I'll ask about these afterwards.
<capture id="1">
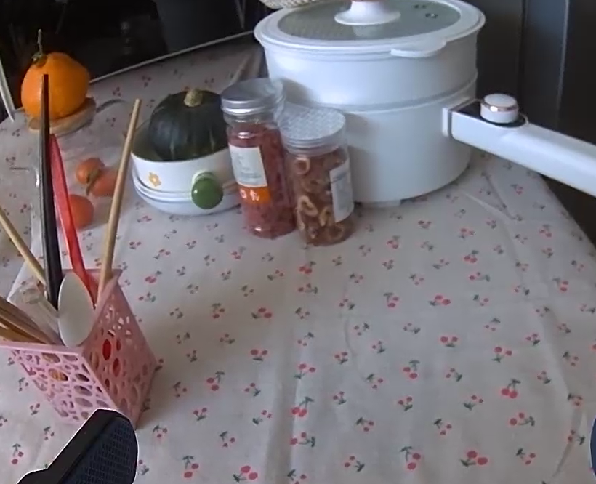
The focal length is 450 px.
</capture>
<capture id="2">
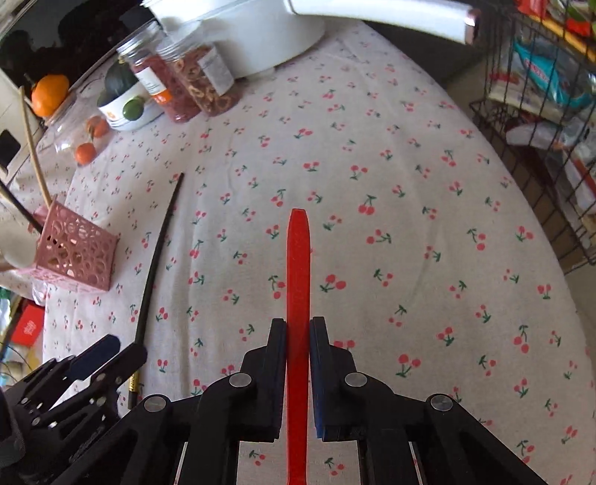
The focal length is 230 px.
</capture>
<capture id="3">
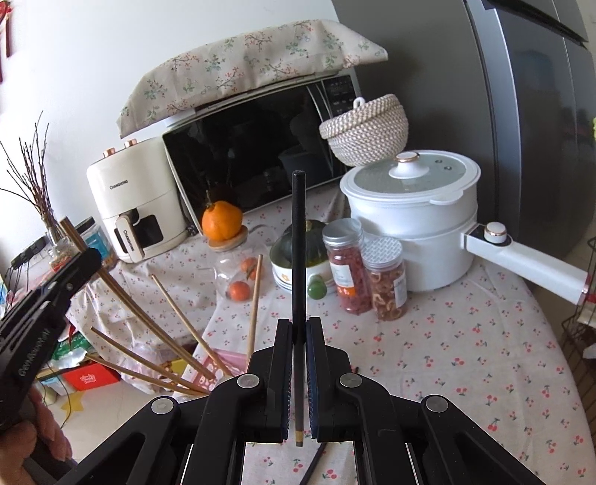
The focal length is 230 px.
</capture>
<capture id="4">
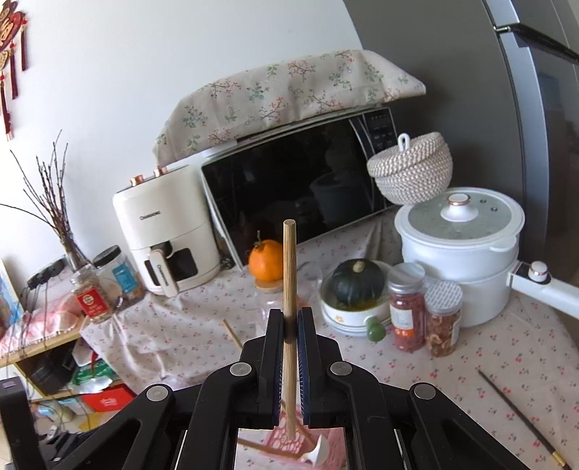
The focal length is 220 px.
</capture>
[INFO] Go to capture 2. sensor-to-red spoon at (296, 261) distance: 11.2 cm
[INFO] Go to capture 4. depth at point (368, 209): 63.3 cm
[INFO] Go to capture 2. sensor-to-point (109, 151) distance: 36.7 cm
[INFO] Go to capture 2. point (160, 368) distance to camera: 19.7 cm
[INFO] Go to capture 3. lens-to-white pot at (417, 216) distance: 34.3 cm
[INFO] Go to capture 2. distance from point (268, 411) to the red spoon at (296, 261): 6.1 cm
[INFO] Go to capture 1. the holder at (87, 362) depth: 31.9 cm
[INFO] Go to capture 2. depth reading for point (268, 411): 6.8 cm
